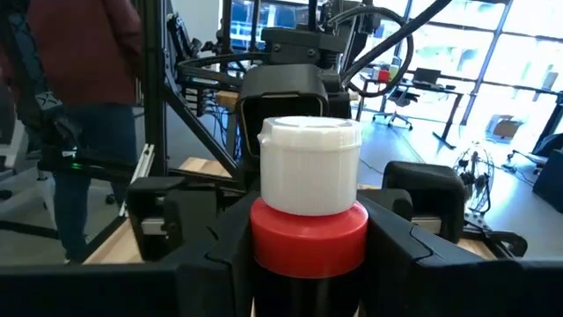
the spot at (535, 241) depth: 217 cm
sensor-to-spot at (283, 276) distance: 8 cm
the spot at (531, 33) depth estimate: 378 cm
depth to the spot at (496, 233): 59 cm
